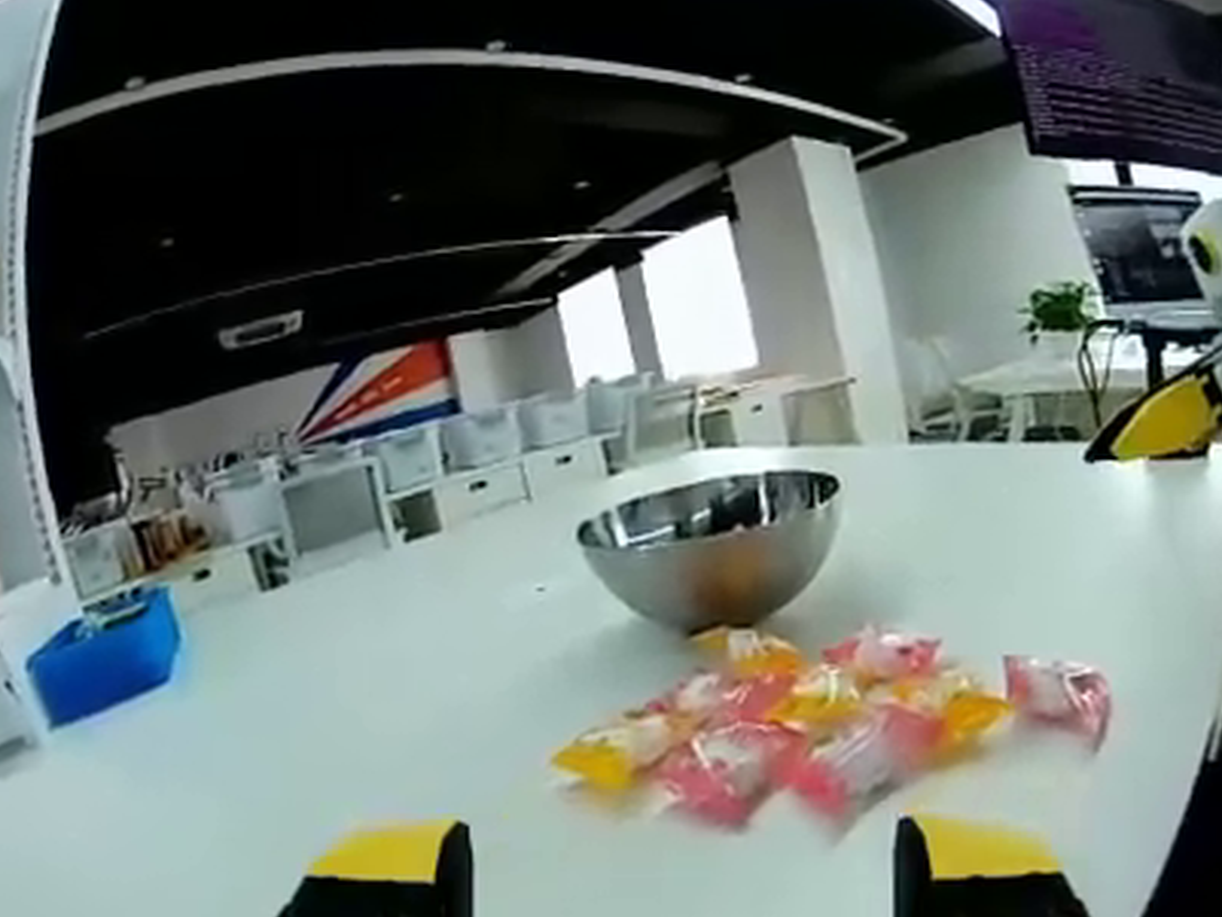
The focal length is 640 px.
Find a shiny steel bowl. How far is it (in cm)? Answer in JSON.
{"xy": [720, 552], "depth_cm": 38.9}
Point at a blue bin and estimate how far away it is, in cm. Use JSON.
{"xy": [138, 659], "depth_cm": 54.1}
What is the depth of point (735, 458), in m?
1.333
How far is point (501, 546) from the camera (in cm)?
93.5
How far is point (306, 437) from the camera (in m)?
5.689
